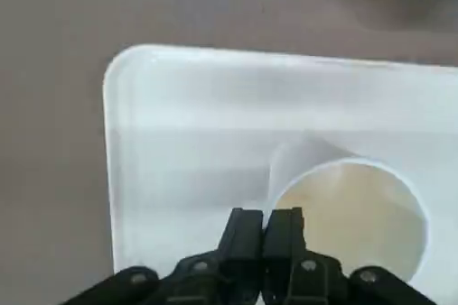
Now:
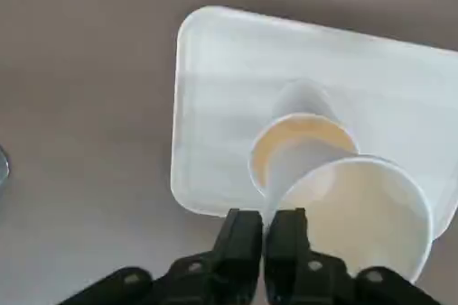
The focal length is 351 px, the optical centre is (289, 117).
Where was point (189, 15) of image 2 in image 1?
[115, 58]
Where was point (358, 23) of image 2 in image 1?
[324, 48]
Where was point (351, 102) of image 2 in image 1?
[330, 145]
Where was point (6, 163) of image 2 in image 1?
out of view
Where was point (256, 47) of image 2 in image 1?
[202, 90]
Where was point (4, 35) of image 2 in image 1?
out of view
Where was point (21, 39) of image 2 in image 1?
out of view
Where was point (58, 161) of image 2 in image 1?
out of view
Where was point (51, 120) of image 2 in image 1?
out of view
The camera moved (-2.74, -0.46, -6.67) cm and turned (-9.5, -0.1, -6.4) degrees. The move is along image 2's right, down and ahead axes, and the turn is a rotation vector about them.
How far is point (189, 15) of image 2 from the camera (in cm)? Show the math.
In image 1: (115, 58)
Lens distortion: small
Without the rotation = (115, 58) rotated by (9.5, 0.1, 6.4) degrees = (119, -24)
Disparity in x = 119 - 189 = -70 px
Pixels from centre = 119 - 289 = -170 px
Depth = (focal length * move right - pixels from centre * move ahead) / disparity = (351 * (-2.74) - (-170) * (-6.67)) / (-70) = (-961.74 - 1133.9) / (-70) = -2095.64 / (-70) = 29.9 cm
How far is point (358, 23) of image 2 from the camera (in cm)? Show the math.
In image 1: (324, 48)
Lens distortion: small
Without the rotation = (324, 48) rotated by (9.5, 0.1, 6.4) degrees = (337, -10)
Disparity in y = -10 - 23 = -33 px
Pixels from centre = -10 - 117 = -127 px
Depth = (focal length * move down - pixels from centre * move ahead) / disparity = (351 * (-0.46) - (-127) * (-6.67)) / (-33) = (-161.46 - 847.09) / (-33) = -1008.55 / (-33) = 30.6 cm
